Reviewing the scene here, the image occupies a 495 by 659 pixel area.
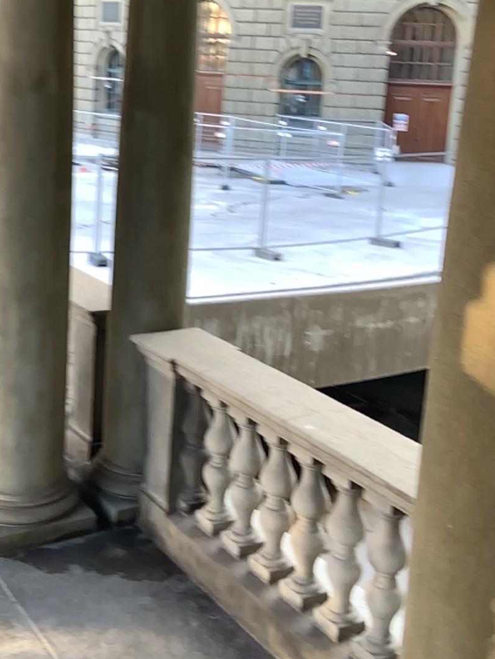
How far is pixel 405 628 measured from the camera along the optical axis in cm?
240

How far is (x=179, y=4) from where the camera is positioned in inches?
182

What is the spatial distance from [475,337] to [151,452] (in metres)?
3.09

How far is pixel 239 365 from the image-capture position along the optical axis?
176 inches

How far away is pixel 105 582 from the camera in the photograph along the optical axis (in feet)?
14.9

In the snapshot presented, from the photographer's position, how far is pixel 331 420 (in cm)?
392

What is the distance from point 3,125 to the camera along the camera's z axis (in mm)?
4356

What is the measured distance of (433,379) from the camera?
2215mm

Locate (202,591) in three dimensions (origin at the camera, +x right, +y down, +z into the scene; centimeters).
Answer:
(-20, 115, 451)

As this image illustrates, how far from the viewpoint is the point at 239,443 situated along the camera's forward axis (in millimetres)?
4410

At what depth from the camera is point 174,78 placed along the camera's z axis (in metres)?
4.70

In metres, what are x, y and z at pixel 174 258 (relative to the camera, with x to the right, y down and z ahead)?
(-0.37, -0.35, 4.95)

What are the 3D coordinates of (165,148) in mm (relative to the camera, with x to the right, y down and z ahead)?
(-403, -895, 4796)
